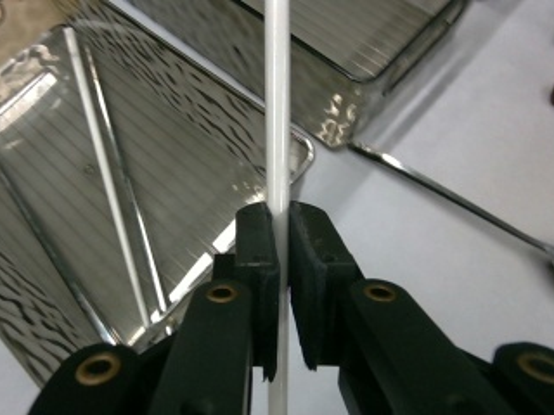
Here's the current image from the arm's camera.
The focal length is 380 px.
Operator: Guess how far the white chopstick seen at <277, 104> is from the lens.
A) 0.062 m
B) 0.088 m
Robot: B) 0.088 m
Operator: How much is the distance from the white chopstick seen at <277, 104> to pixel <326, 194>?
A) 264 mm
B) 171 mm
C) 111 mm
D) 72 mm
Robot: B) 171 mm
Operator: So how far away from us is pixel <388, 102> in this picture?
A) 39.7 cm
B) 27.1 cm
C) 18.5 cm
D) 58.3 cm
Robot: B) 27.1 cm
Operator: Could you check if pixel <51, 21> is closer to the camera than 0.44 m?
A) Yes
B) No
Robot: A) Yes
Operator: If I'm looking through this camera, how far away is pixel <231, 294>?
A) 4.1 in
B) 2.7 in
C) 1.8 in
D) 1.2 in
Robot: B) 2.7 in
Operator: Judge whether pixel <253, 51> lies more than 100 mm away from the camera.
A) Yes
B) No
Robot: A) Yes
